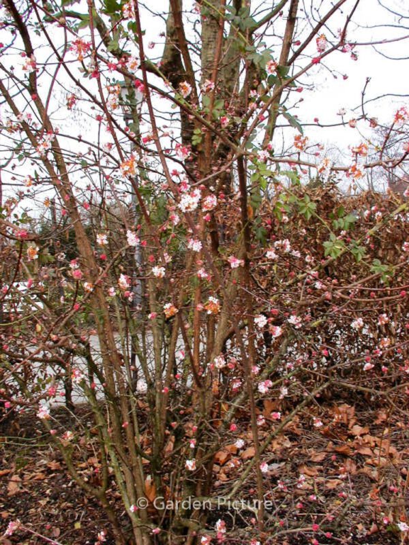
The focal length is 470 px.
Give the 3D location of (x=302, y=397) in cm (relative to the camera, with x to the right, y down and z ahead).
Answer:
(87, 111, 420)

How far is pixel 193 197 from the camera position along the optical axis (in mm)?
1723

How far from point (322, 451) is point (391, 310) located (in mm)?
1350

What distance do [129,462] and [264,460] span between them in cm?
80

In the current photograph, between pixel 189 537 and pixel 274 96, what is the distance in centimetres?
197

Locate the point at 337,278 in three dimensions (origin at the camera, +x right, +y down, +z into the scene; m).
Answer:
(1.14, 0.06, 4.06)

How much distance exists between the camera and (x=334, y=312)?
7.39 ft

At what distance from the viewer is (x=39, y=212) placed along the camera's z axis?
3113 millimetres

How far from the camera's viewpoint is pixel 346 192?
397 cm

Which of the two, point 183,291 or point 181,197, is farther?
point 183,291

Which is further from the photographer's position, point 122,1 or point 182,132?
point 182,132

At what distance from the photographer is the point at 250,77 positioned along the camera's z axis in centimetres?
229

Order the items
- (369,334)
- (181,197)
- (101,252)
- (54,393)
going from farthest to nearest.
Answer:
(369,334) > (101,252) > (54,393) > (181,197)

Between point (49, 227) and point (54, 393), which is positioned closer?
point (54, 393)

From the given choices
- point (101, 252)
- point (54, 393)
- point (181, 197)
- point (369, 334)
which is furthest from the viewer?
point (369, 334)

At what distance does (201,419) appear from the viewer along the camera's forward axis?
2139 mm

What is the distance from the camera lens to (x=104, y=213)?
2615mm

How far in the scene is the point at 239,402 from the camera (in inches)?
91.0

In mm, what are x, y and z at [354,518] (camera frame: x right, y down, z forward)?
(829, 1362, 2621)

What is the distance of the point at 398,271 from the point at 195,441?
2496mm

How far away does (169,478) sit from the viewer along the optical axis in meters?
2.45

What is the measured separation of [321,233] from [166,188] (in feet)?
6.79

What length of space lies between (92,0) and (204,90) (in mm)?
666
